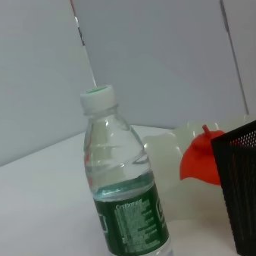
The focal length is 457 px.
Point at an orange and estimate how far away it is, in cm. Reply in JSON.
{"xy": [198, 156], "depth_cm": 53.1}
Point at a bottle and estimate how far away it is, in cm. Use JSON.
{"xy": [124, 201], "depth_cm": 40.4}
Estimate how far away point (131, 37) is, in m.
0.870
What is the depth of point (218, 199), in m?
0.490
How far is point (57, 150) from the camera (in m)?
0.947
